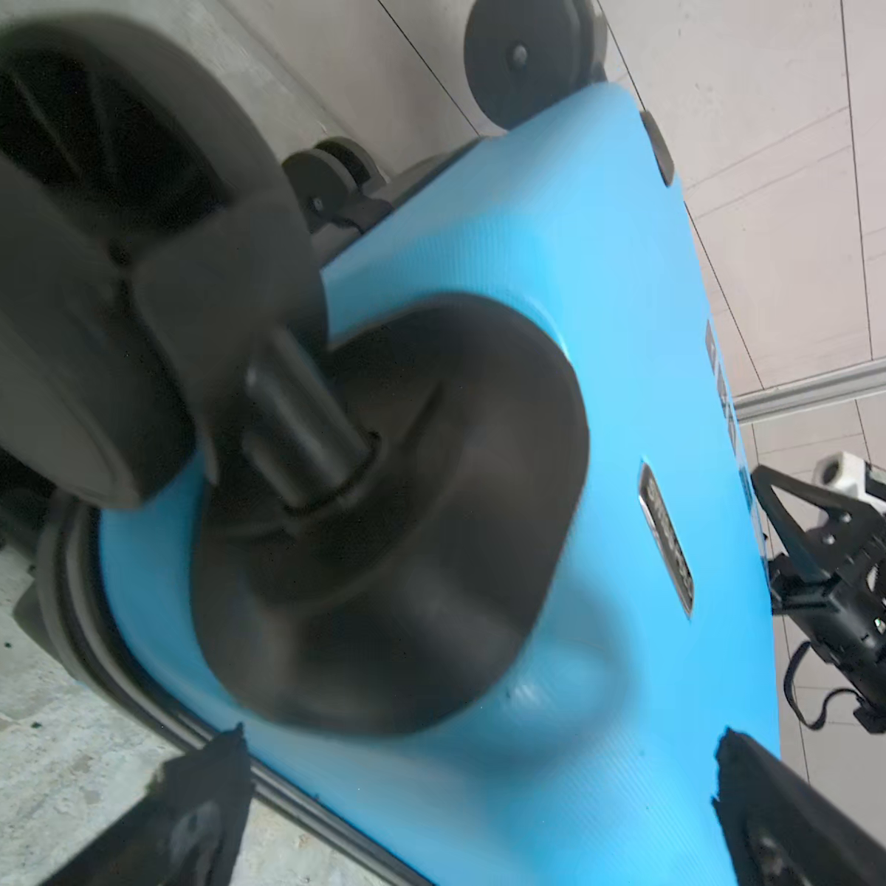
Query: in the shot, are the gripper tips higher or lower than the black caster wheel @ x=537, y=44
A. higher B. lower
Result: B
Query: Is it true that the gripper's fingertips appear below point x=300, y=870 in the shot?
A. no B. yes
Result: A
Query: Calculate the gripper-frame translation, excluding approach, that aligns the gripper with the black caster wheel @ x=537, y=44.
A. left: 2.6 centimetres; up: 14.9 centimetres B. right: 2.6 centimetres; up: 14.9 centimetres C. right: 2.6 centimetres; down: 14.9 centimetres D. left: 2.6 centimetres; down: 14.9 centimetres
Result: B
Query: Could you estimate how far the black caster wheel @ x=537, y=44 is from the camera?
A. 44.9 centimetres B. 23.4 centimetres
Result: B
